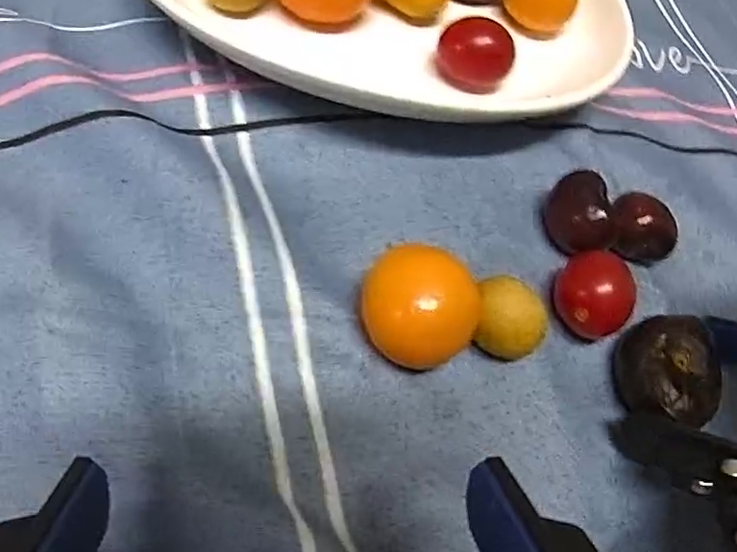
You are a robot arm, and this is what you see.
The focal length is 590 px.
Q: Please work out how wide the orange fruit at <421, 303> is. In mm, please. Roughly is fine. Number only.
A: 36
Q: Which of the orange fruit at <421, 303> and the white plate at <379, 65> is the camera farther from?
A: white plate
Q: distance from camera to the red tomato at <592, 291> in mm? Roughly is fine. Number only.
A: 180
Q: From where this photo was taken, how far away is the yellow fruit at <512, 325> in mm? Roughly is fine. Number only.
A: 174
